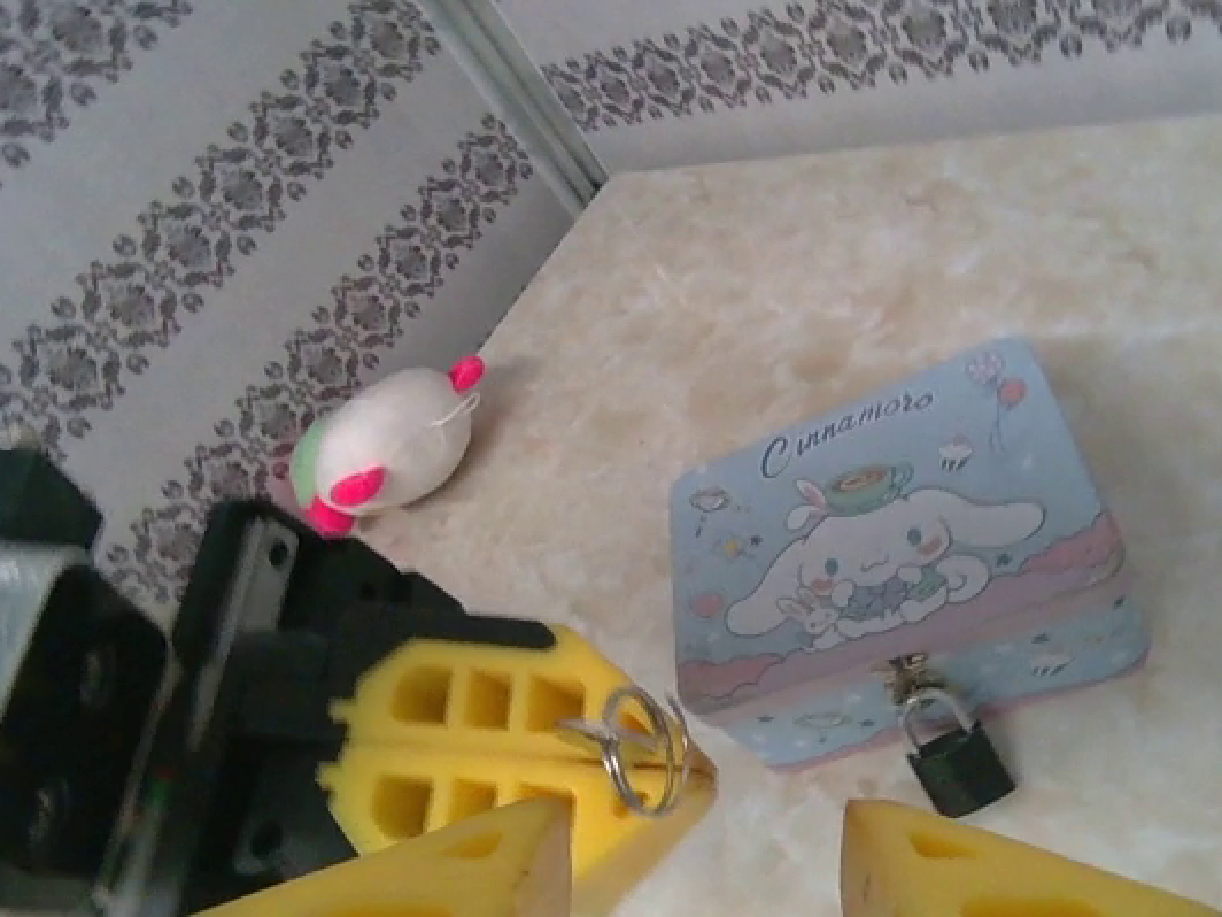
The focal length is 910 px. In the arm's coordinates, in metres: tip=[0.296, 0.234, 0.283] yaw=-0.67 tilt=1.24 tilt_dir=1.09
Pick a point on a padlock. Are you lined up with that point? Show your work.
Padlock: at (956, 754)
Spot straight below the gripper: below the picture
Offset right in the picture ~ -0.023 m
Offset up in the picture ~ 0.122 m
Picture right, in the arm's axes = (cos(yaw), sin(yaw)) = (cos(-0.67), sin(-0.67)) = (0.784, -0.621)
Picture up, in the arm's axes = (-sin(yaw), cos(yaw)) = (0.621, 0.784)
Move = offset right * picture right + offset up * picture up = -0.023 * (0.784, -0.621) + 0.122 * (0.621, 0.784) = (0.058, 0.110) m
Target = tip + move = (0.296, 0.234) + (0.058, 0.110) = (0.354, 0.344) m
Length of the move = sqrt(0.058**2 + 0.110**2) = 0.124 m
Lined up (within 0.02 m)? 0.124 >= 0.02, so no
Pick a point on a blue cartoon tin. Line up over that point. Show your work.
Blue cartoon tin: at (885, 529)
Spot straight below the gripper: below the picture
Offset right in the picture ~ -0.022 m
Offset up in the picture ~ 0.195 m
Picture right, in the arm's axes = (cos(yaw), sin(yaw)) = (cos(-0.67), sin(-0.67)) = (0.784, -0.621)
Picture up, in the arm's axes = (-sin(yaw), cos(yaw)) = (0.621, 0.784)
Move = offset right * picture right + offset up * picture up = -0.022 * (0.784, -0.621) + 0.195 * (0.621, 0.784) = (0.104, 0.167) m
Target = tip + move = (0.296, 0.234) + (0.104, 0.167) = (0.400, 0.401) m
Length of the move = sqrt(0.104**2 + 0.167**2) = 0.197 m
Lined up to begin with (within 0.02 m)? 0.197 >= 0.02, so no
